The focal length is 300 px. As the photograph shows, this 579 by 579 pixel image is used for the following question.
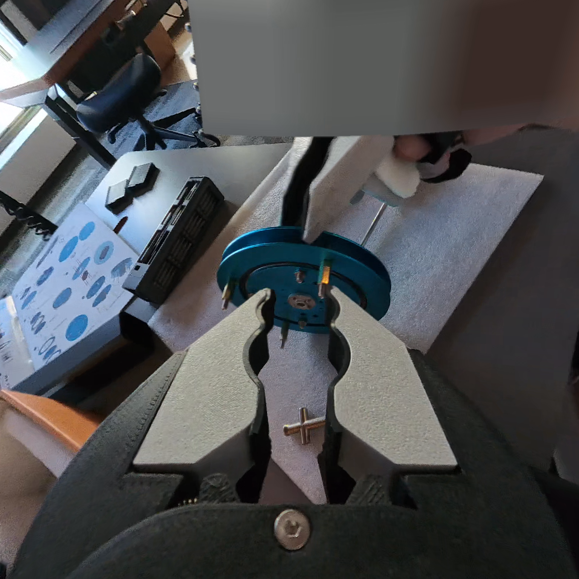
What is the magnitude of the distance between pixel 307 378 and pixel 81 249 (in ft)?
1.504

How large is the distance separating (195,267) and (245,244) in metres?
0.223

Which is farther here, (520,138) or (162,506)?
(520,138)

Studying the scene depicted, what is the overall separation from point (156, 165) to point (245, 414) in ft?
1.984

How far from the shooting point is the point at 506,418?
0.591 feet

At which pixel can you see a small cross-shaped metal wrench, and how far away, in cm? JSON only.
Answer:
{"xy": [304, 430], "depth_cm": 22.0}

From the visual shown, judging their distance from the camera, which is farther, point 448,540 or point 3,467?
point 3,467

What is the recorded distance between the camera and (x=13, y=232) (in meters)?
2.722

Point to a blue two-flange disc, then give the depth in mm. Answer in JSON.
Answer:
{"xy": [351, 254], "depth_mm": 166}

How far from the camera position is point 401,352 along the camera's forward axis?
0.091m

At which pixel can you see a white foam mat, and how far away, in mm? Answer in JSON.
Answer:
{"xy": [449, 238], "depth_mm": 258}

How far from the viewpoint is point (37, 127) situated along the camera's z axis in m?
2.708

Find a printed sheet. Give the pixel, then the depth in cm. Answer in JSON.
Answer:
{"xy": [69, 281], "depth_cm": 48.9}

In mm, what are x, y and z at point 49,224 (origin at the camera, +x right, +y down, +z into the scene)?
(-1066, -275, 1438)

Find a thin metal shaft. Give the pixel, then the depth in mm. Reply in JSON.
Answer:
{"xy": [374, 223], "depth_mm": 297}

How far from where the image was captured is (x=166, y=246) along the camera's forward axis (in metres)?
0.371

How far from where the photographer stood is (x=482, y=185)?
272 millimetres

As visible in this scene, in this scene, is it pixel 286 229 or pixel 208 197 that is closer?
pixel 286 229

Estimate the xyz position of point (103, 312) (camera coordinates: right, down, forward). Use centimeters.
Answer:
(-24.9, 3.5, 41.9)

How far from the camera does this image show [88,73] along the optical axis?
1.216 m

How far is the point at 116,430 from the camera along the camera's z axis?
0.070 m

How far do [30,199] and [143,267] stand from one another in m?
3.267
